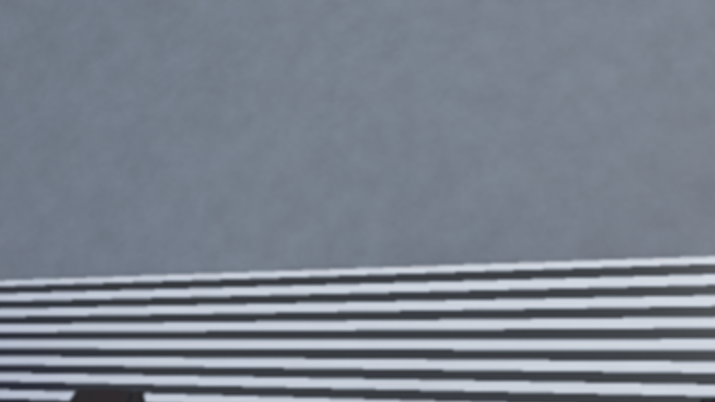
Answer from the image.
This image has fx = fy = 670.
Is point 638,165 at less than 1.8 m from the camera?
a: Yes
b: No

a

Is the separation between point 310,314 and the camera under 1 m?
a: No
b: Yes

b

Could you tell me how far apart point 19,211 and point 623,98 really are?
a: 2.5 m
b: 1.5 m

b

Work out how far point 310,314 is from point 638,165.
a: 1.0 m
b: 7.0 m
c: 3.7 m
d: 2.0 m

a

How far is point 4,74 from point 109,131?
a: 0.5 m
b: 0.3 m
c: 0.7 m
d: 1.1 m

a

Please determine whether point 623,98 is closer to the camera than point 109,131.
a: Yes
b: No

a

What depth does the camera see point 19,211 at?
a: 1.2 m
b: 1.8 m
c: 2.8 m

b

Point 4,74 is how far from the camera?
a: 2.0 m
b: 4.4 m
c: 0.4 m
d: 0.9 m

a

